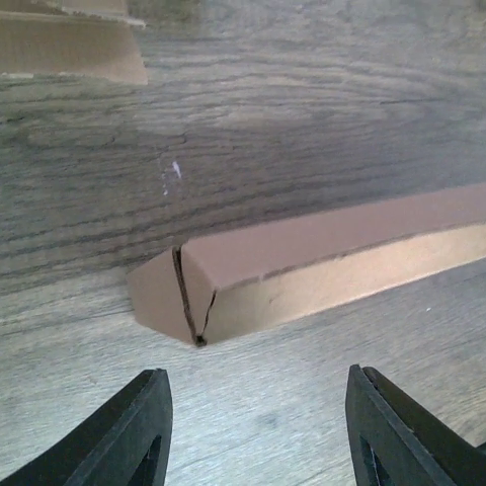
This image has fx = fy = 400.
### how far is the hand from the corrugated brown paper box at pixel 245,280 at the finger tips
Round it. Reply in plain English.
I'd put it at 3 cm.

